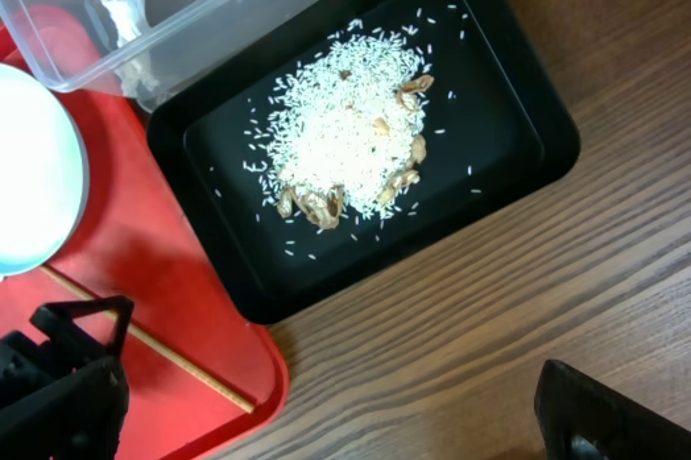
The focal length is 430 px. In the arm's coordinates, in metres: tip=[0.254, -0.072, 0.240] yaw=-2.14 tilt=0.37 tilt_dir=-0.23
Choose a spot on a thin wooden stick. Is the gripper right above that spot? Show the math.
Thin wooden stick: at (52, 272)
Spot straight below the gripper: (372, 243)
Offset right in the image ≈ -0.293 m
Offset up in the image ≈ -0.034 m
Image right, in the arm's axes = (cos(yaw), sin(yaw)) = (cos(-2.14), sin(-2.14)) = (-0.539, -0.842)
Image up, in the arm's axes = (-sin(yaw), cos(yaw)) = (0.842, -0.539)
Move = offset right · image right + offset up · image up = -0.293 · (-0.539, -0.842) + (-0.034) · (0.842, -0.539) = (0.129, 0.265) m
Target = tip + move = (0.254, -0.072) + (0.129, 0.265) = (0.383, 0.193) m
Distance to move = √(0.129² + 0.265²) = 0.295 m
Lined up (within 0.02 m)? 0.295 ≥ 0.02, so no
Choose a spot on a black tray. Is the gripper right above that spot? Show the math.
Black tray: at (509, 137)
Spot straight below the gripper: (372, 243)
Offset right in the image ≈ 0.101 m
Offset up in the image ≈ 0.083 m
Image right, in the arm's axes = (cos(yaw), sin(yaw)) = (cos(-2.14), sin(-2.14)) = (-0.539, -0.842)
Image up, in the arm's axes = (-sin(yaw), cos(yaw)) = (0.842, -0.539)
Move = offset right · image right + offset up · image up = 0.101 · (-0.539, -0.842) + 0.083 · (0.842, -0.539) = (0.015, -0.130) m
Target = tip + move = (0.254, -0.072) + (0.015, -0.130) = (0.269, -0.202) m
Distance to move = √(0.015² + (-0.130)²) = 0.131 m
Lined up (within 0.02 m)? 0.131 ≥ 0.02, so no
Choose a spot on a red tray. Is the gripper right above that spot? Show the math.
Red tray: at (133, 256)
Spot straight below the gripper: (372, 243)
Offset right in the image ≈ -0.210 m
Offset up in the image ≈ -0.017 m
Image right, in the arm's axes = (cos(yaw), sin(yaw)) = (cos(-2.14), sin(-2.14)) = (-0.539, -0.842)
Image up, in the arm's axes = (-sin(yaw), cos(yaw)) = (0.842, -0.539)
Move = offset right · image right + offset up · image up = -0.210 · (-0.539, -0.842) + (-0.017) · (0.842, -0.539) = (0.099, 0.186) m
Target = tip + move = (0.254, -0.072) + (0.099, 0.186) = (0.353, 0.114) m
Distance to move = √(0.099² + 0.186²) = 0.211 m
Lined up (within 0.02 m)? 0.211 ≥ 0.02, so no
